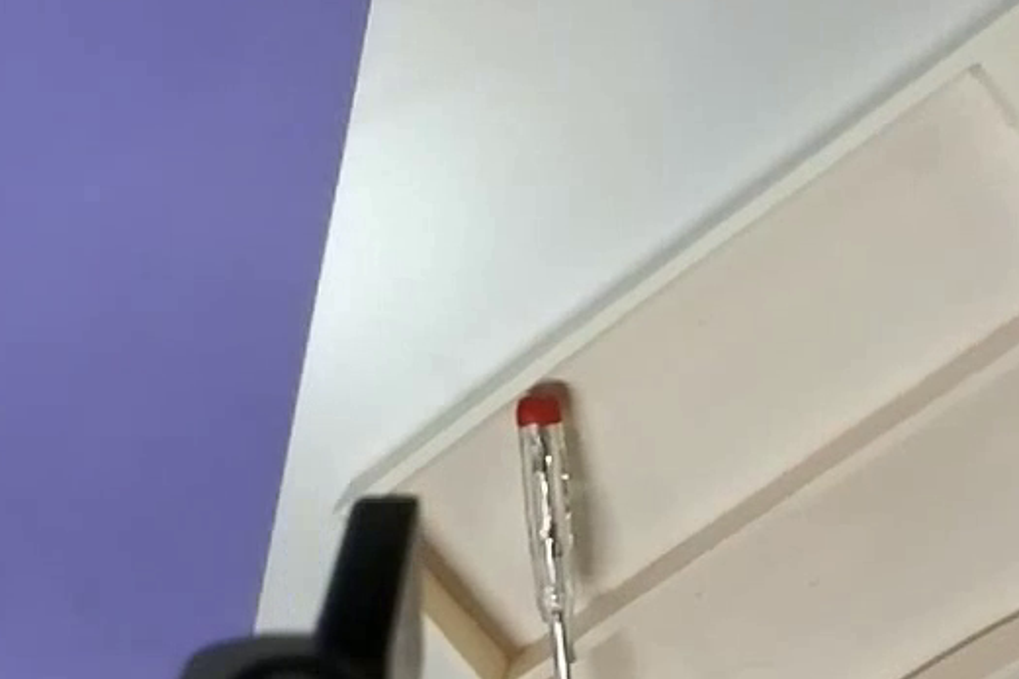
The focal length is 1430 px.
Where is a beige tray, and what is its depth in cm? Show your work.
Location: (941, 386)
Edge pixels: (710, 229), (1005, 670)
Apparent size = √((1005 - 710)² + (670 - 229)²) = 531 px
Actual size ≈ 18.3 cm
Distance from the camera = focal length · actual size / apparent size = 1430 · 18.3 / 531 = 49.3 cm
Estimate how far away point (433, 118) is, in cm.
46.2
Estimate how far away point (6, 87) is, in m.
0.467
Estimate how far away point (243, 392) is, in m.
0.496
